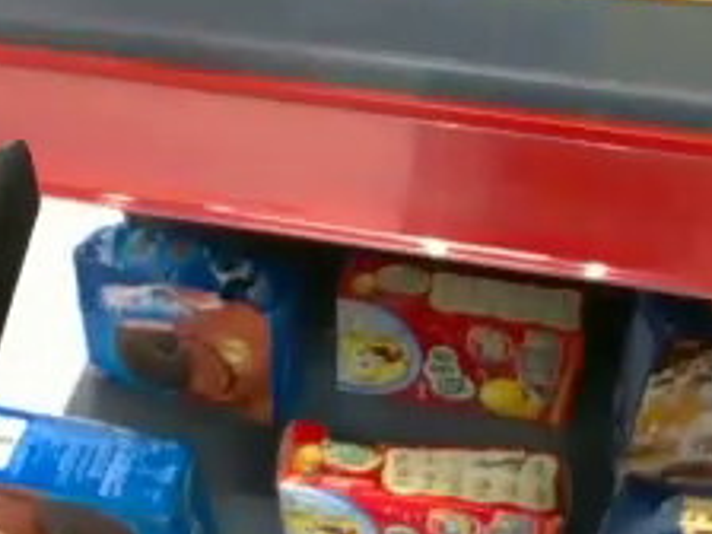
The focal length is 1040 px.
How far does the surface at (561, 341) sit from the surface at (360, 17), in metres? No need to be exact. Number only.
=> 0.35
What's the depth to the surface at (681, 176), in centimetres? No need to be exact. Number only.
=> 24
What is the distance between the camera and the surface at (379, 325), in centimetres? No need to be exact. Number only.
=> 60
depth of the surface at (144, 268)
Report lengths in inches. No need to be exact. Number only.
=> 23
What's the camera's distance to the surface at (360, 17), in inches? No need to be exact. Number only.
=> 10
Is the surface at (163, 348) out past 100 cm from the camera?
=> no
